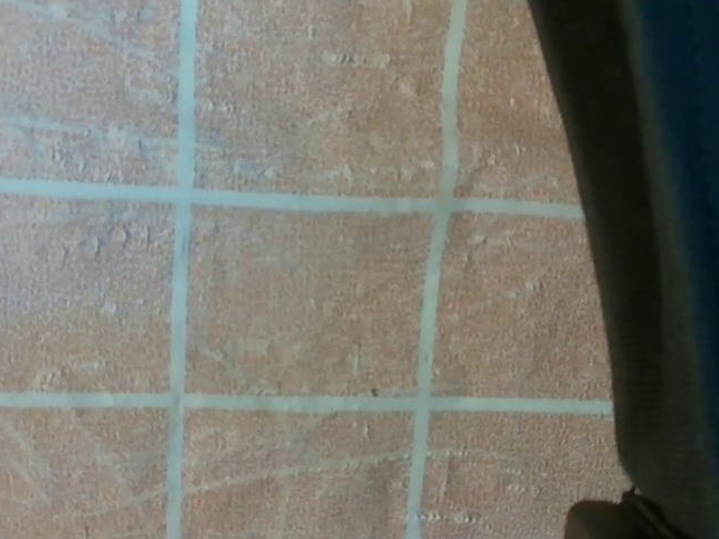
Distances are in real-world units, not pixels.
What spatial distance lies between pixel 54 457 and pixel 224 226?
55 mm

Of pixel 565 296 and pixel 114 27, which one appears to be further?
pixel 565 296

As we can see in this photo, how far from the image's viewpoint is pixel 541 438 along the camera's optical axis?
0.675ft

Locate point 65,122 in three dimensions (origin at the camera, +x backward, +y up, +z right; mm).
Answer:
(-180, 26, -53)

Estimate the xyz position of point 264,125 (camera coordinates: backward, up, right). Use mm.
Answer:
(-187, 26, -18)

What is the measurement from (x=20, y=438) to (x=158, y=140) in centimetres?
6.2

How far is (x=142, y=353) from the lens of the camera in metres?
0.189

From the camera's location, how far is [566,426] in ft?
0.676

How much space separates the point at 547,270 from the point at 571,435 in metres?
0.035

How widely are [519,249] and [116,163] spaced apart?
0.078 m

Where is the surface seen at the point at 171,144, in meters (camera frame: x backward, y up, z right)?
(-0.184, 0.023, -0.034)

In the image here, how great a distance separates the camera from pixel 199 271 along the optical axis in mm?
189

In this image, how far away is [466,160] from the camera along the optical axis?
194 mm

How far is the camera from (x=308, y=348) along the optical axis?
0.195 m

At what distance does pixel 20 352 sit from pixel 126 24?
6.3cm

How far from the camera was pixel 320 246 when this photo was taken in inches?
7.55

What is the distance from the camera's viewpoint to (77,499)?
19.0 centimetres

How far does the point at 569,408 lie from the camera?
0.206m

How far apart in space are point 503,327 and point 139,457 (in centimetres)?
7.6
